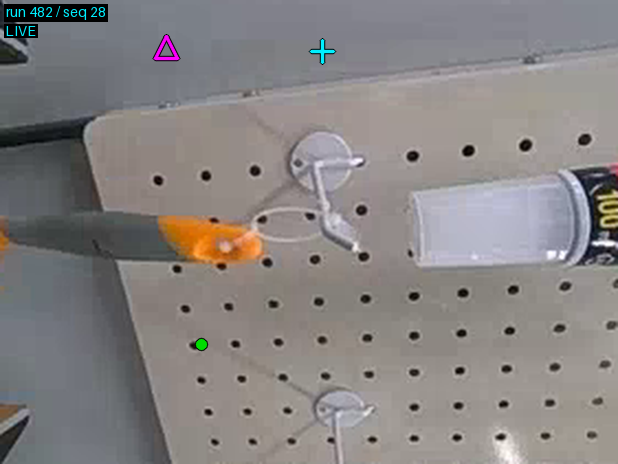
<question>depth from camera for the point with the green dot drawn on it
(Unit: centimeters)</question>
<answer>31.4 centimetres</answer>
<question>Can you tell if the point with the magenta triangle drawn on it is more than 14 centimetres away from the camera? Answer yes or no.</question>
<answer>yes</answer>
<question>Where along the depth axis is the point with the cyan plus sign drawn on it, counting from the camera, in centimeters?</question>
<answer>27.4 centimetres</answer>
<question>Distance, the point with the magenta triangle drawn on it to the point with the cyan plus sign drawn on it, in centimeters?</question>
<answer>9.0 centimetres</answer>
